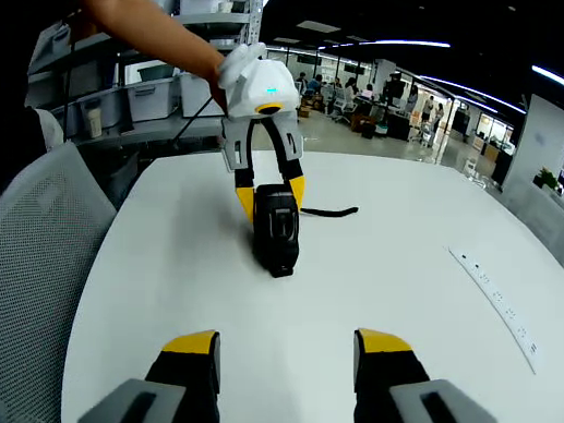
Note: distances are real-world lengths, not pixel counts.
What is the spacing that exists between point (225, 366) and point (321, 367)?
0.286 ft

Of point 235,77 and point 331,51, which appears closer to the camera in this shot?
point 235,77

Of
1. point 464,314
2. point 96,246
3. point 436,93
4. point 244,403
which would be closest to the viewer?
point 244,403

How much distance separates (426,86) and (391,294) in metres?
6.879

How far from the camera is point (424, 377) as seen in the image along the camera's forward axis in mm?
54

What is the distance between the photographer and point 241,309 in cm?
22.2

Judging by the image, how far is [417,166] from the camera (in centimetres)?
72.2

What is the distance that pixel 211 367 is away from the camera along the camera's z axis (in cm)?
7.2

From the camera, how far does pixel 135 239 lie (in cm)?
28.7

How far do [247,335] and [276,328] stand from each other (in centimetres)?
3.0

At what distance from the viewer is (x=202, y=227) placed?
0.327 meters

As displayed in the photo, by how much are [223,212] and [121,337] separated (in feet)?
0.799

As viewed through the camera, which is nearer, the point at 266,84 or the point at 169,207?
the point at 266,84

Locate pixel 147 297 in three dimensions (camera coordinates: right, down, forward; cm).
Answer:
(-15.1, 9.3, 21.4)

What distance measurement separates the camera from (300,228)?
0.346 meters

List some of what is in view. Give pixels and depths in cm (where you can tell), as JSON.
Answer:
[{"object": "grey mesh chair", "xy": [12, 282]}, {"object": "tape measure", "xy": [275, 232], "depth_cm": 24.6}]

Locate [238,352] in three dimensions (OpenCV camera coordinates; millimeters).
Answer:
(-41, 129, 181)

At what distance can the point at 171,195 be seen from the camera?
15.53 inches
